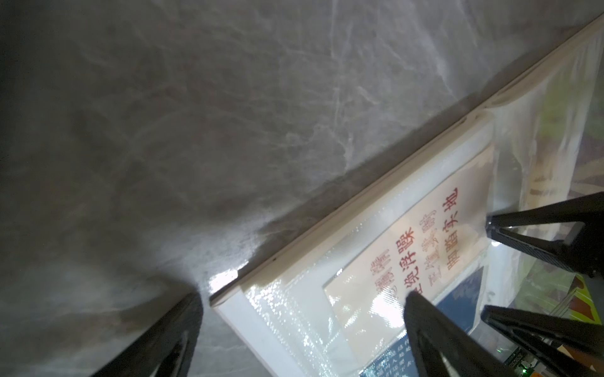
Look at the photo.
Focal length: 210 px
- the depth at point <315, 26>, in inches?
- 3.3 in.
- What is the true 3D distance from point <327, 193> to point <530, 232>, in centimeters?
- 20.2 cm.
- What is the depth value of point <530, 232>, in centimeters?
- 18.4 cm.
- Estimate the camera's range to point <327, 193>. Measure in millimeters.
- 112 mm.
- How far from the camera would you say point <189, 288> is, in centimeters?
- 9.3 cm.
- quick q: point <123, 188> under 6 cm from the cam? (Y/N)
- N.
